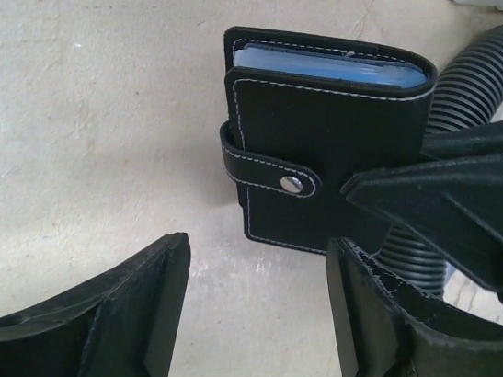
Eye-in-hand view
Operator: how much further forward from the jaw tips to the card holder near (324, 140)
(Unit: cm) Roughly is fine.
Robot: 3
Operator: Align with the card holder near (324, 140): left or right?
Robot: right
